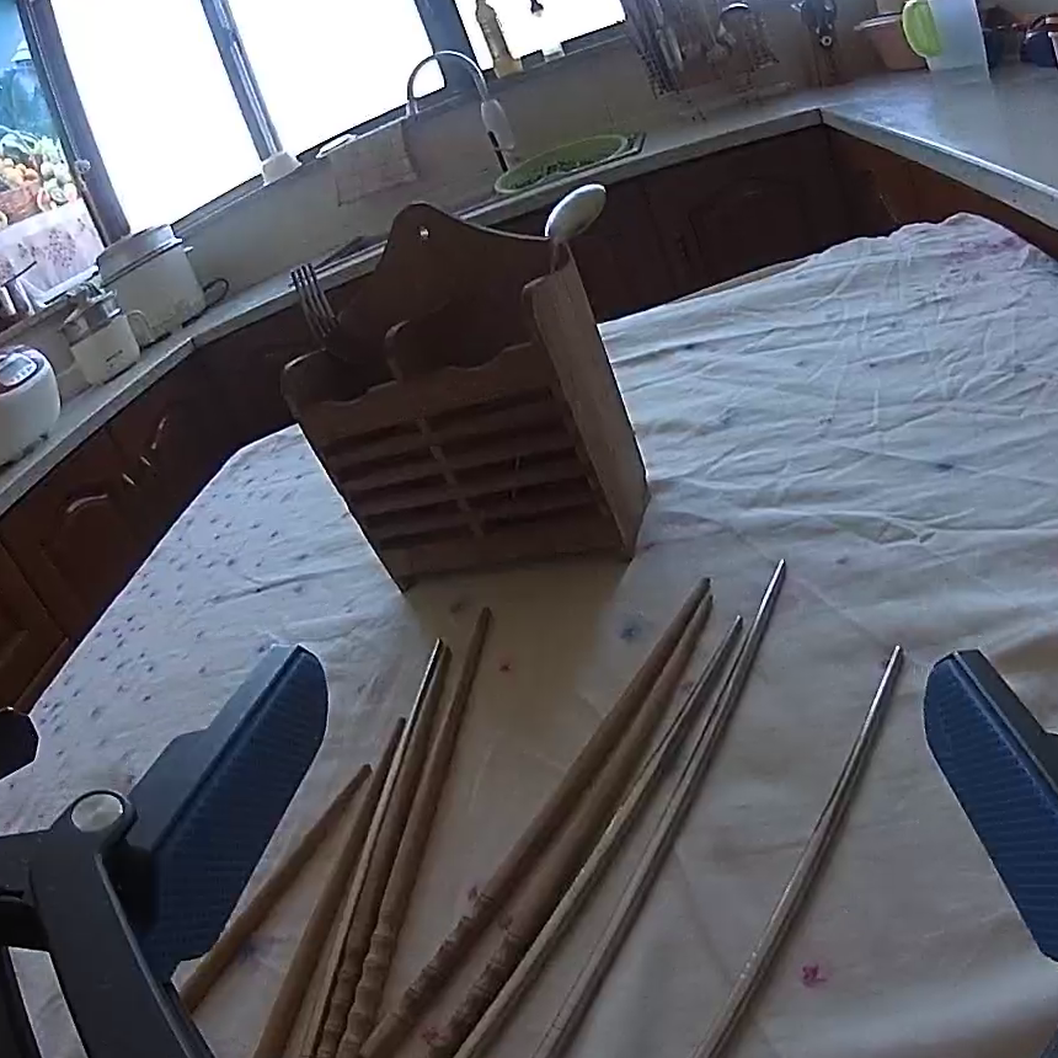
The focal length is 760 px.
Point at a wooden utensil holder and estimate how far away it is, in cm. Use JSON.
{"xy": [477, 441], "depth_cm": 34.9}
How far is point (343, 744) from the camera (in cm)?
30.6
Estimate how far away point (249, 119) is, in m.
1.993
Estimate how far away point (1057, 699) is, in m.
0.209
